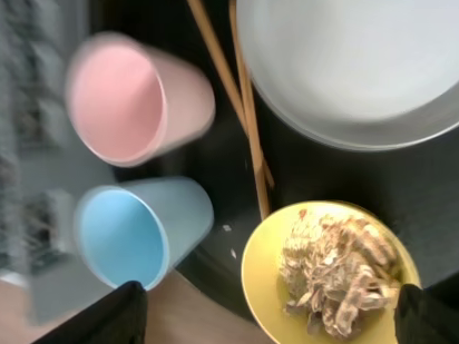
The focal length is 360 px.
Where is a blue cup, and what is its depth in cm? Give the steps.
Pixel: (142, 219)
Edges: (78, 245), (212, 224)
Apparent span = √((212 - 78)² + (245 - 224)²) = 136 px
Actual span ≈ 10.0 cm
Distance = focal length · actual span / apparent span = 360 · 10.0 / 136 = 26.5 cm
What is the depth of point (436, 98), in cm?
23.7
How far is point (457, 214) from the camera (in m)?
0.246
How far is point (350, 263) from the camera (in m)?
0.258
